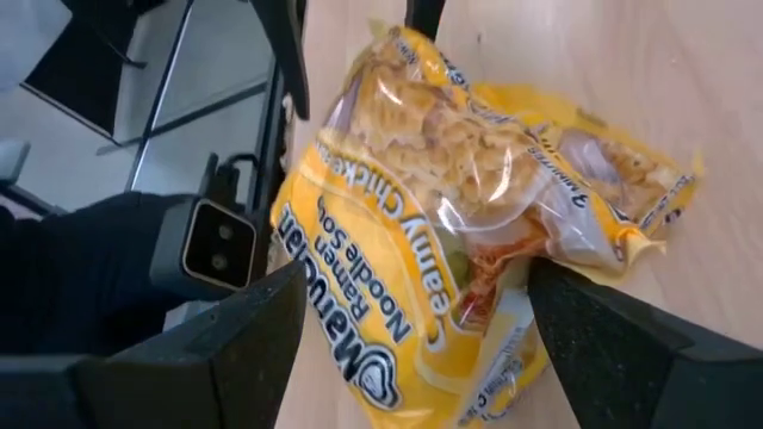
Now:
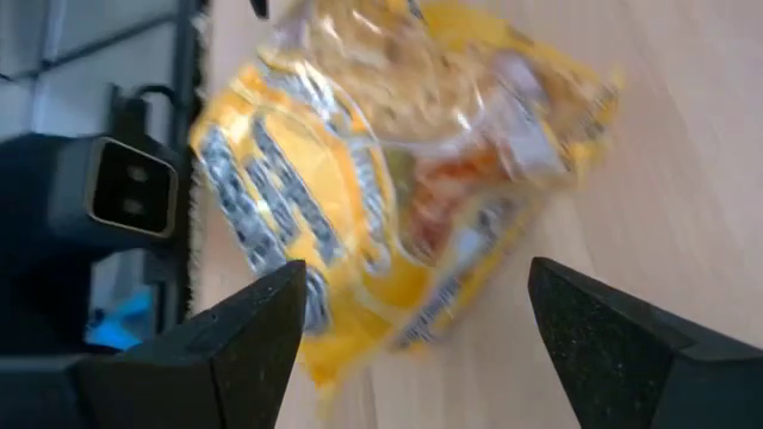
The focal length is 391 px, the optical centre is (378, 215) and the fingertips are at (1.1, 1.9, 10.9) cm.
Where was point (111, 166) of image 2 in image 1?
[204, 225]
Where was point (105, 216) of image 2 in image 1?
[197, 270]
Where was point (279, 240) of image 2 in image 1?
[351, 316]
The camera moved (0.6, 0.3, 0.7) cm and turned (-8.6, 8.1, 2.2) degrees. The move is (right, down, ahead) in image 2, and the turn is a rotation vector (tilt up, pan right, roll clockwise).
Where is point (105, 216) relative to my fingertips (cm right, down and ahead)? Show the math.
In image 1: (197, 270)
Lens distortion: small, but the point shifts too little to triangulate reliably
Estimated depth ≈ 17.5 cm
Right of the camera ≈ -12.4 cm
Down from the camera ≈ 0.0 cm
From the fingertips = (right, down, depth) - fingertips = (-12.4, 0.0, 17.5) - (1.1, 1.9, 10.9) = (-13.5, -1.9, 6.6) cm
If I closed now, would that point be between the fingertips? no
